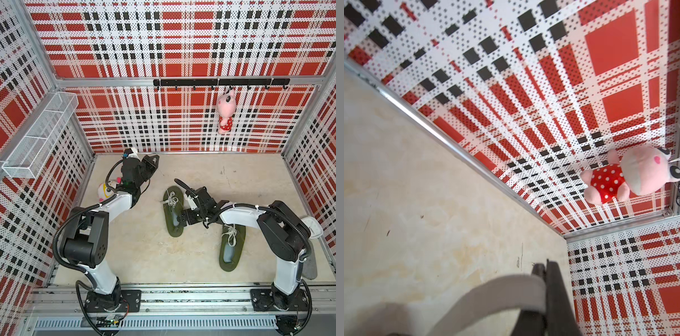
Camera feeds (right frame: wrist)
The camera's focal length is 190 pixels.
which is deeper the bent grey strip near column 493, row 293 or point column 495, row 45 point column 495, row 45
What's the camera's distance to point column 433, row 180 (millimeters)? 347 mm
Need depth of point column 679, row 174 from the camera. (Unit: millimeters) 329 mm
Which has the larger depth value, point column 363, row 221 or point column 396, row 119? point column 396, row 119
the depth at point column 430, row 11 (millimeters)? 269 mm
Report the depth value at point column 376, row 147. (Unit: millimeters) 289 mm
